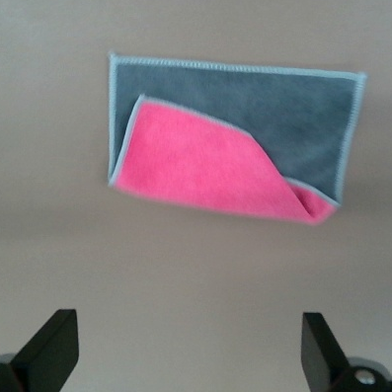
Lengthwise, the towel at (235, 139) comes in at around 0.241 m.
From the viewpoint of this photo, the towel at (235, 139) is 0.378 m away.
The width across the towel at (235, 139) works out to 0.149 m.
